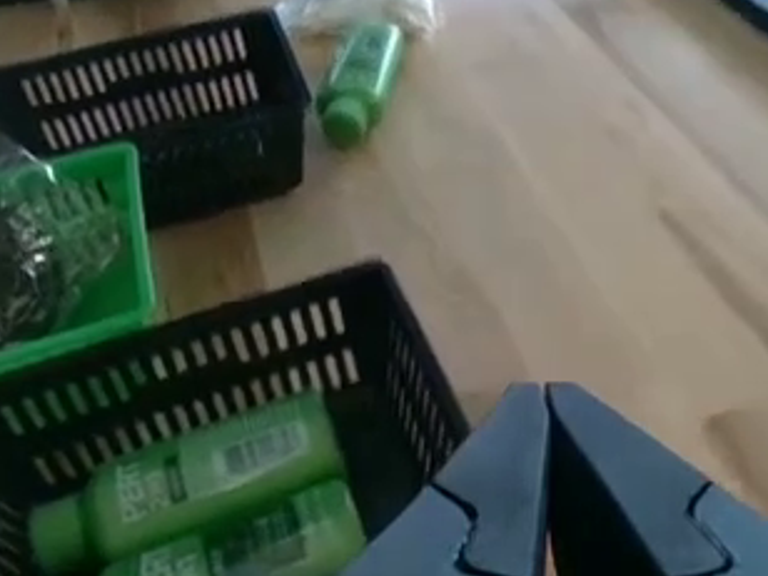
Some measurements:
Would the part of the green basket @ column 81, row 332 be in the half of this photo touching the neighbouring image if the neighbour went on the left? yes
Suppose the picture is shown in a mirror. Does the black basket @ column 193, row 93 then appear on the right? yes
